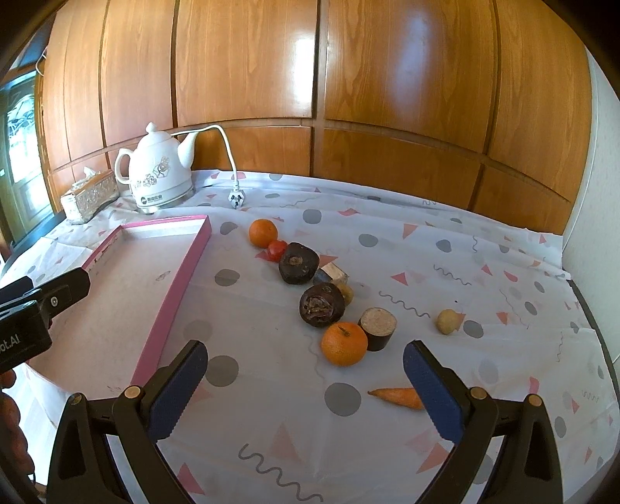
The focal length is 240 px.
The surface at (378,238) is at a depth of 36 cm.
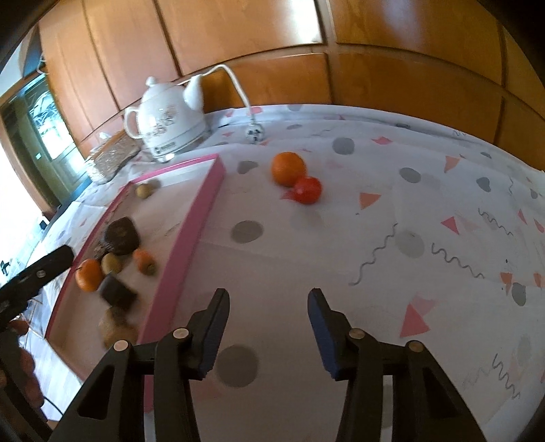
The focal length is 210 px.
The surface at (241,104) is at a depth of 42 cm.
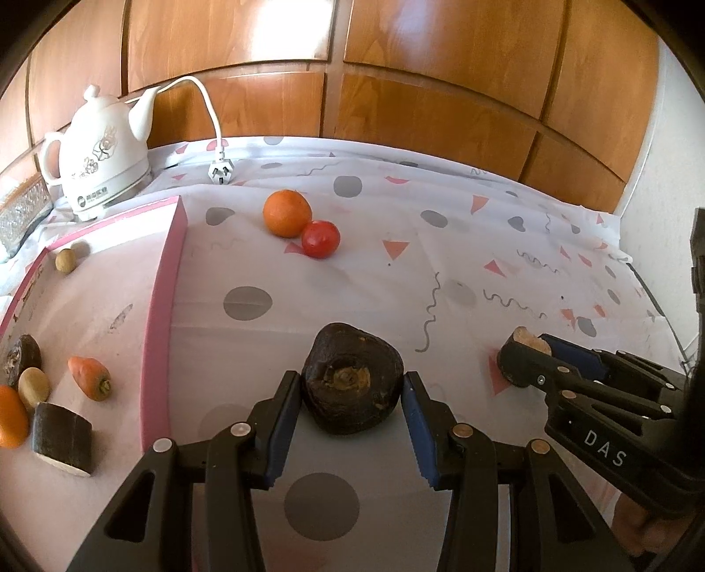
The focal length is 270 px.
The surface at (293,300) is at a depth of 16 cm.
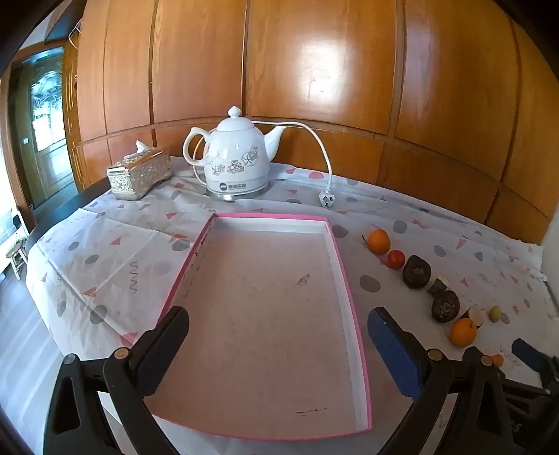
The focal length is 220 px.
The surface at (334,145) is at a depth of 48 cm.
